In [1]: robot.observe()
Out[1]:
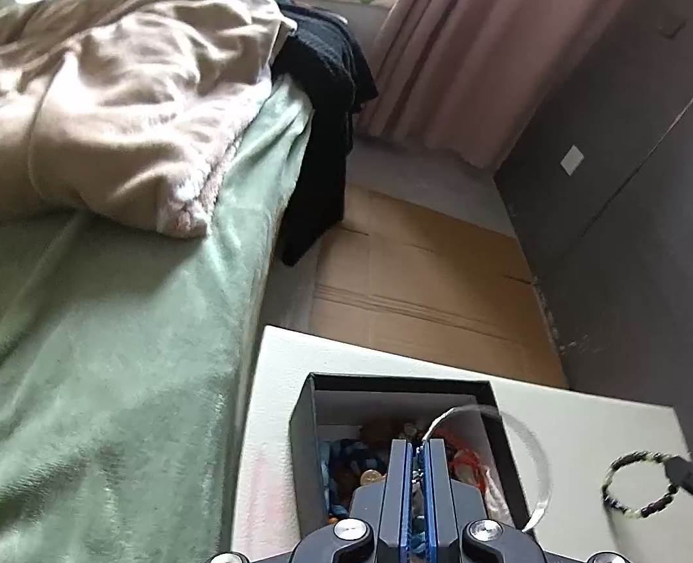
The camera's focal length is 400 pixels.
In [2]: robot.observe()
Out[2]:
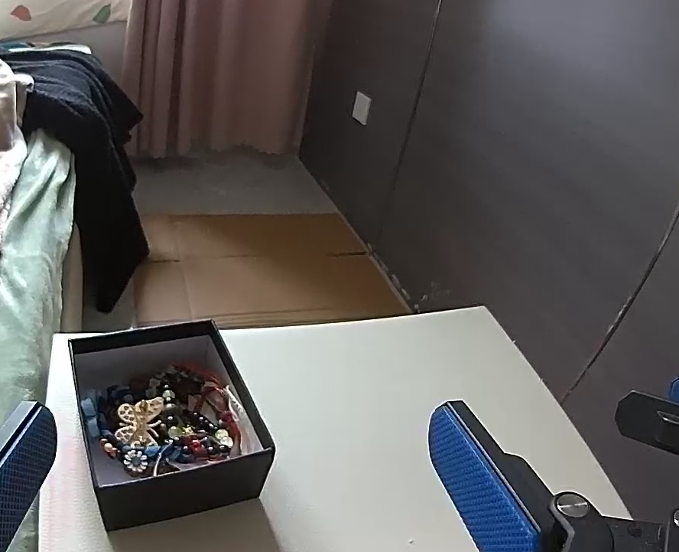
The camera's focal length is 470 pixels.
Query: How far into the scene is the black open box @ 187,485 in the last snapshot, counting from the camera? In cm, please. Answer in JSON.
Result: {"estimate_cm": 23.1}
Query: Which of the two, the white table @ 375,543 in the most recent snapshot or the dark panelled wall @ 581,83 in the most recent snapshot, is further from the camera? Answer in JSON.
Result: {"estimate": "dark panelled wall"}
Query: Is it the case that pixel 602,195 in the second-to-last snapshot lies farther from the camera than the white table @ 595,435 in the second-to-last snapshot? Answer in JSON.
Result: {"estimate": true}
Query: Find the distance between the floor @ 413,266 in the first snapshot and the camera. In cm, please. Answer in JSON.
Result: {"estimate_cm": 107.5}
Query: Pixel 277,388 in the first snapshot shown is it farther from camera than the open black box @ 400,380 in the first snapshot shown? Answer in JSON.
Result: {"estimate": true}
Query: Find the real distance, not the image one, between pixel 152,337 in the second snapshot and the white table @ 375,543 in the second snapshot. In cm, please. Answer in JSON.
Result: {"estimate_cm": 20.7}
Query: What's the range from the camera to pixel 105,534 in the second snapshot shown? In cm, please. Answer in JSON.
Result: {"estimate_cm": 22.5}
